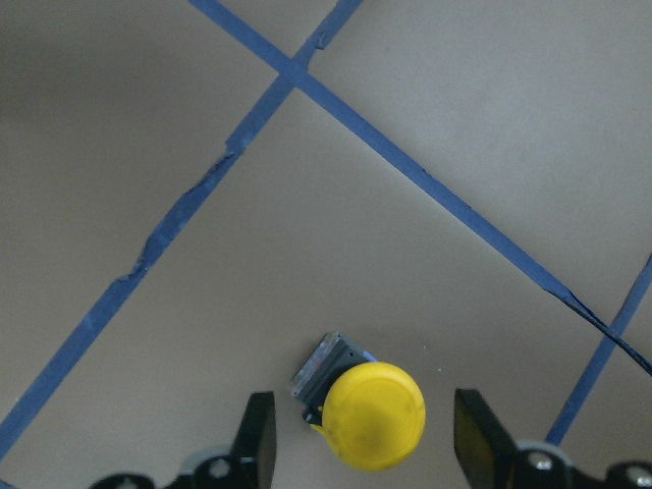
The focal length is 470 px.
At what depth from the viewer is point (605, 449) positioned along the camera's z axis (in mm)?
271

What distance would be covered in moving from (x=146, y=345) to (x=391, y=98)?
0.574 feet

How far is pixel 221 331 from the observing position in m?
0.228

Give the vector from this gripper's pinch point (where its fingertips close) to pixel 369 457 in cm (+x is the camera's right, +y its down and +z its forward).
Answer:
(0.5, 2.8, 3.1)

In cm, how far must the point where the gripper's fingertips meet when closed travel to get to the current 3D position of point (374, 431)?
3.7

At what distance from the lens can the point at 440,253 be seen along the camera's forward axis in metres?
0.254

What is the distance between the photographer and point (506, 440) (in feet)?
0.395

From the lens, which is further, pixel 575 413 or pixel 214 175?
pixel 575 413

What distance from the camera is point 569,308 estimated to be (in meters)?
0.270

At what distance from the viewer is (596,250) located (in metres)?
0.275

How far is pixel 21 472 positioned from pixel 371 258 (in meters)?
0.187

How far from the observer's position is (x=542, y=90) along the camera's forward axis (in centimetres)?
27.1

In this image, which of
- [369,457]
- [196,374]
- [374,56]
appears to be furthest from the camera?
[374,56]

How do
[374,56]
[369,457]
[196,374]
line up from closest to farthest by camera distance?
[369,457], [196,374], [374,56]

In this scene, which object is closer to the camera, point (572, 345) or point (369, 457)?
point (369, 457)

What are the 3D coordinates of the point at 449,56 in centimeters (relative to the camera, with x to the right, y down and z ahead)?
(6.7, -10.4, 25.9)

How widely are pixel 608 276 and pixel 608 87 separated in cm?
11.3

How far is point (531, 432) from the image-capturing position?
26.2 centimetres

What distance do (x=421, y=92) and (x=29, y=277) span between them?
0.212m

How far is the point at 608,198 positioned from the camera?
278mm

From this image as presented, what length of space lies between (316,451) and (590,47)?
27.7cm

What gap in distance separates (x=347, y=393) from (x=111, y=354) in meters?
0.110

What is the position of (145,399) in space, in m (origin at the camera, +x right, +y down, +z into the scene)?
(-0.085, 0.071, 0.220)

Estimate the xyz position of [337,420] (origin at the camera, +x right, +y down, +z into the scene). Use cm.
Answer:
(0.4, 7.1, 19.4)

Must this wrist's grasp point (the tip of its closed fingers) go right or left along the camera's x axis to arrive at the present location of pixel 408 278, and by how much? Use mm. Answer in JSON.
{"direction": "right", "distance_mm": 30}

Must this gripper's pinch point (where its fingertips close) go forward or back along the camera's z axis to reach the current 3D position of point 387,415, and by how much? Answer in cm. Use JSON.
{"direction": "forward", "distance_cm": 3.4}

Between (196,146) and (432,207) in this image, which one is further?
(432,207)
